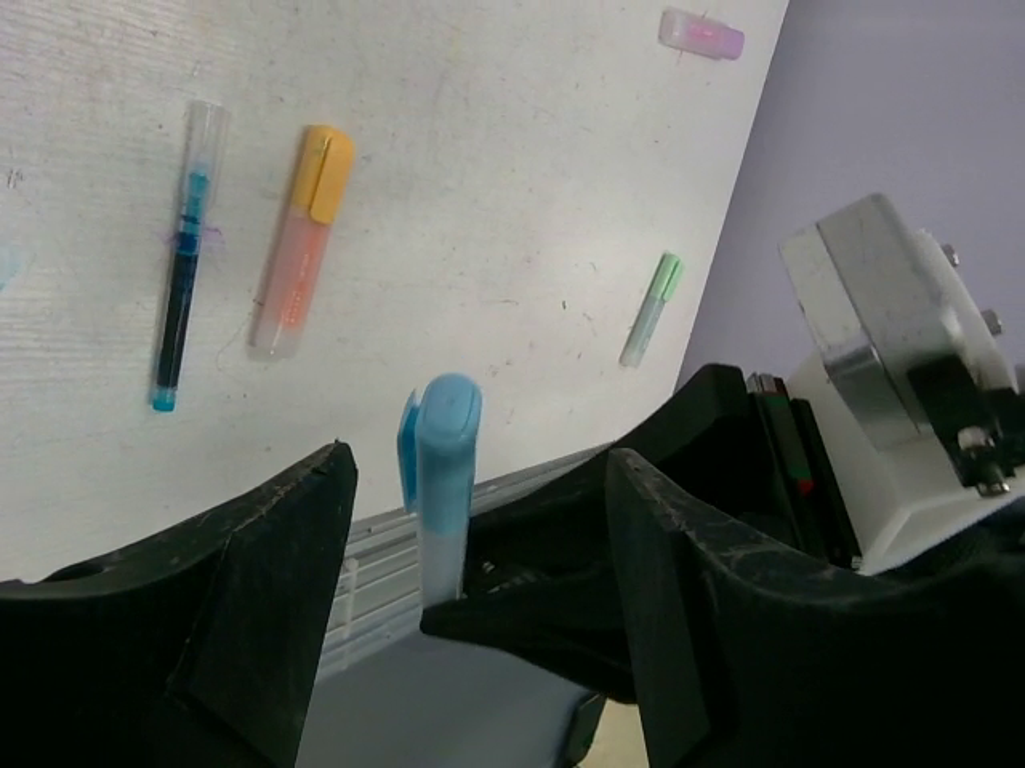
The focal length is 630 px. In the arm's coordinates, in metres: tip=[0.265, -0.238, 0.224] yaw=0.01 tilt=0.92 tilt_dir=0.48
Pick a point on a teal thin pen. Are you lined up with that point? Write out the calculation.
Teal thin pen: pixel (184, 264)
Going straight down, the gripper lands at: (472, 457)
Gap right in the image ~ 0.024 m (measured parallel to the ground, though from here the point appears left of the landing spot)
Gap up in the image ~ 0.000 m
Image right, in the arm's axes = (cos(yaw), sin(yaw)) = (cos(0.01), sin(0.01)) = (1.000, 0.010)
Image up, in the arm's axes = (-sin(yaw), cos(yaw)) = (-0.010, 1.000)
Move = gap right * image right + gap up * image up = 0.024 * (1.000, 0.010) + 0.000 * (-0.010, 1.000) = (0.024, 0.000) m
Goal = tip + move = (0.265, -0.238) + (0.024, 0.000) = (0.289, -0.238) m
Length of the move = sqrt(0.024**2 + 0.000**2) = 0.024 m
Lined up (within 0.02 m)? 0.024 >= 0.02, so no
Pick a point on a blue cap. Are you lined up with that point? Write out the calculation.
Blue cap: pixel (441, 453)
Going straight down, the gripper lands at: (472, 457)
Gap right in the image ~ -0.010 m
Gap up in the image ~ 0.006 m
Image right, in the arm's axes = (cos(yaw), sin(yaw)) = (cos(0.01), sin(0.01)) = (1.000, 0.010)
Image up, in the arm's axes = (-sin(yaw), cos(yaw)) = (-0.010, 1.000)
Move = gap right * image right + gap up * image up = -0.010 * (1.000, 0.010) + 0.006 * (-0.010, 1.000) = (-0.010, 0.006) m
Goal = tip + move = (0.265, -0.238) + (-0.010, 0.006) = (0.255, -0.232) m
Length of the move = sqrt((-0.010)**2 + 0.006**2) = 0.012 m
Lined up (within 0.02 m)? 0.012 < 0.02, so yes
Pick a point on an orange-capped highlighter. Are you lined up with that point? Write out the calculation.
Orange-capped highlighter: pixel (324, 170)
Going straight down, the gripper lands at: (472, 457)
Gap right in the image ~ 0.095 m (measured parallel to the ground, though from here the point appears left of the landing spot)
Gap up in the image ~ 0.031 m
Image right, in the arm's axes = (cos(yaw), sin(yaw)) = (cos(0.01), sin(0.01)) = (1.000, 0.010)
Image up, in the arm's axes = (-sin(yaw), cos(yaw)) = (-0.010, 1.000)
Move = gap right * image right + gap up * image up = 0.095 * (1.000, 0.010) + 0.031 * (-0.010, 1.000) = (0.095, 0.032) m
Goal = tip + move = (0.265, -0.238) + (0.095, 0.032) = (0.360, -0.206) m
Length of the move = sqrt(0.095**2 + 0.032**2) = 0.100 m
Lined up (within 0.02 m)? 0.100 >= 0.02, so no
